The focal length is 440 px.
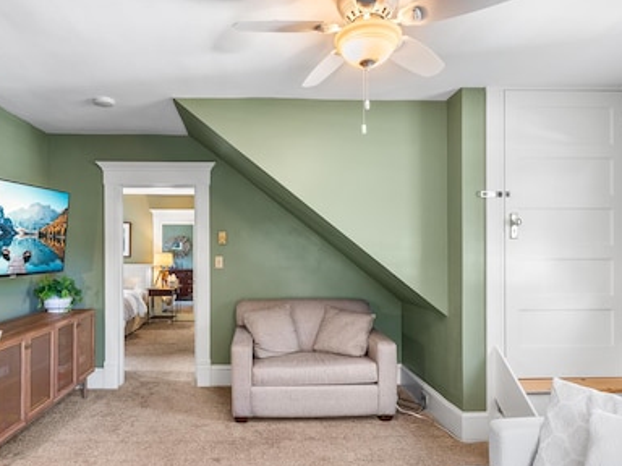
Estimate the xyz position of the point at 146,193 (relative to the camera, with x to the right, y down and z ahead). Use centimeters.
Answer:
(-321, -75, 819)

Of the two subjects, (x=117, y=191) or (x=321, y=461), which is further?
(x=117, y=191)

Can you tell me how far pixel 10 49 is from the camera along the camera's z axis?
2262 mm

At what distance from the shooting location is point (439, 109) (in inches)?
132

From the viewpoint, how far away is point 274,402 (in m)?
3.15

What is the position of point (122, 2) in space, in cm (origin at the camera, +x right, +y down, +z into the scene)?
(-83, -100, 189)

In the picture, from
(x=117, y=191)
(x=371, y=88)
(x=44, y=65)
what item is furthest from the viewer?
(x=117, y=191)

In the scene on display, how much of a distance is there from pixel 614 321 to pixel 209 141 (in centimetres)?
325

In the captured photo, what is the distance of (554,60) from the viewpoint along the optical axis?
8.97 ft

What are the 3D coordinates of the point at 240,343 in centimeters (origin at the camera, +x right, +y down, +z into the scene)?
(-56, 86, 327)

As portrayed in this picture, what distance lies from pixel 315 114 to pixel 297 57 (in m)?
0.74

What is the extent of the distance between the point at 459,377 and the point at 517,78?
2.00 meters

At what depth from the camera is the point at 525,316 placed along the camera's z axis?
3.12 meters

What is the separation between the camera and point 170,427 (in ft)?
9.77

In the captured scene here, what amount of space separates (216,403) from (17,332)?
166cm

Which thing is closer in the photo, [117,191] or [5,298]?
[5,298]

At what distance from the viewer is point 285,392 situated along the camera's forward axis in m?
3.16

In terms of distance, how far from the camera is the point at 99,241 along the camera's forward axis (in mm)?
3955

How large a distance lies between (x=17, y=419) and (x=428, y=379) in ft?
9.80

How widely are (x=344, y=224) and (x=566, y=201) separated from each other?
148 centimetres

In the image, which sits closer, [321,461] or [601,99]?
[321,461]

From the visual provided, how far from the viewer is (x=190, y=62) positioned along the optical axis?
2.50 meters

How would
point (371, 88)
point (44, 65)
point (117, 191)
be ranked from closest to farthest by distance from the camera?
point (44, 65) < point (371, 88) < point (117, 191)
